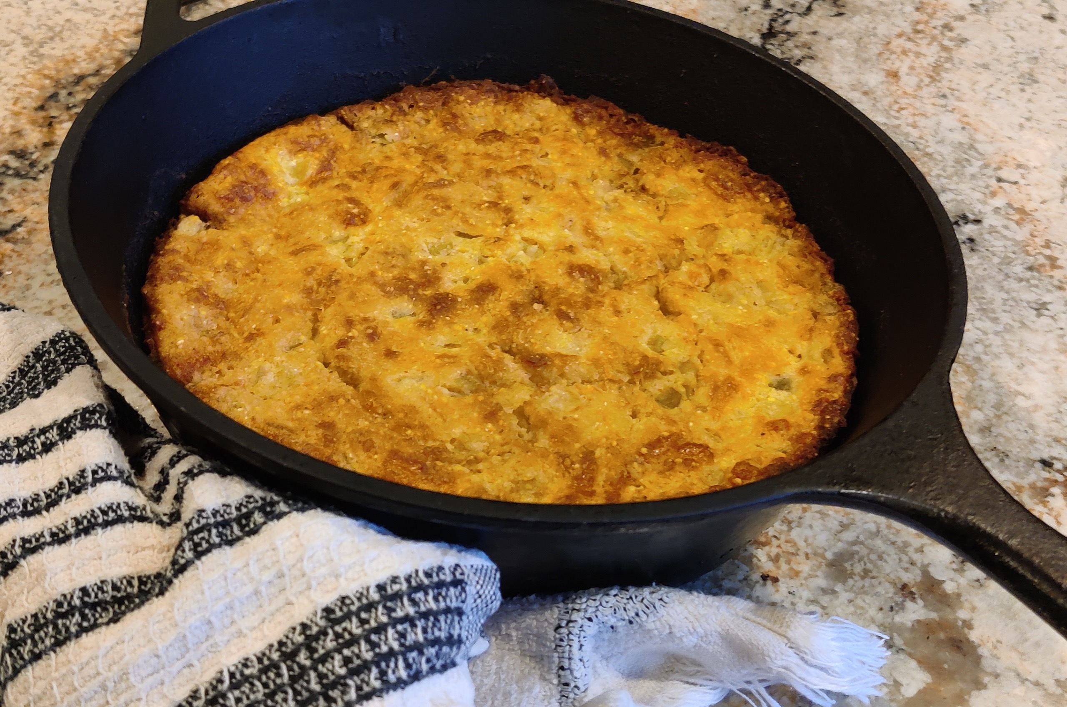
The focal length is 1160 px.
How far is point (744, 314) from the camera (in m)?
0.373
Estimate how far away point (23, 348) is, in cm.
33.0
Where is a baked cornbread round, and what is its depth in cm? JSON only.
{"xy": [507, 298], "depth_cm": 36.8}
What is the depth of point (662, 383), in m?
0.352
